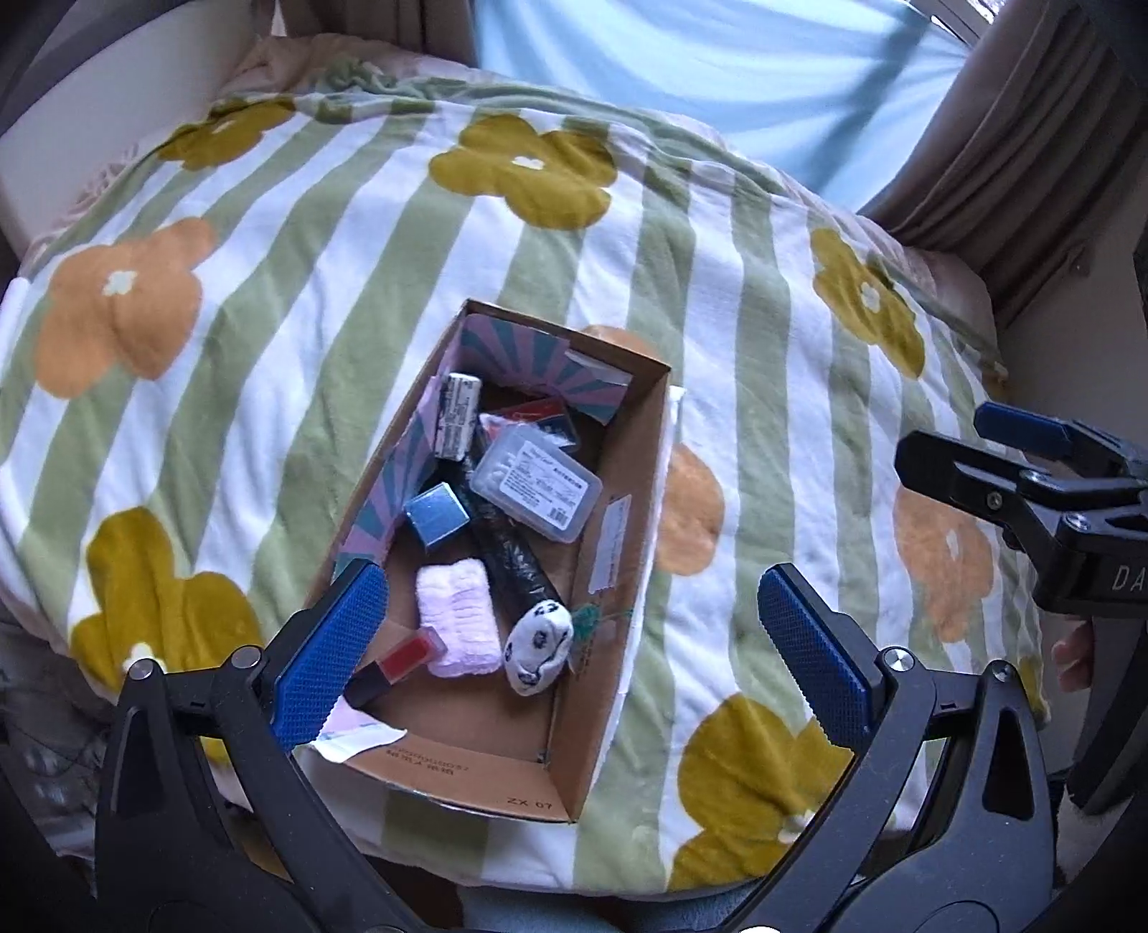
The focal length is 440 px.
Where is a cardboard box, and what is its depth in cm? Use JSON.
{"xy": [480, 746], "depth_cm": 28.3}
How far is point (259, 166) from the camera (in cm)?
43.1
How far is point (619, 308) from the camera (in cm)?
49.7
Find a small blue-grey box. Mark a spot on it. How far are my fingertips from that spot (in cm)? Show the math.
Where the fingertips would meet: pixel (575, 577), depth: about 13.1 cm
Small blue-grey box: pixel (436, 513), depth: about 32.7 cm
Ahead = object depth - fingertip depth = 32.7 - 13.1 = 19.6 cm
Right of the fingertips: about -10.8 cm
Down from the fingertips: about 0.5 cm
Total distance = sqrt(ahead^2 + right^2 + down^2) = sqrt(19.6^2 + (-10.8)^2 + 0.5^2) = 22.4 cm
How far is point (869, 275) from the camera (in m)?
0.632
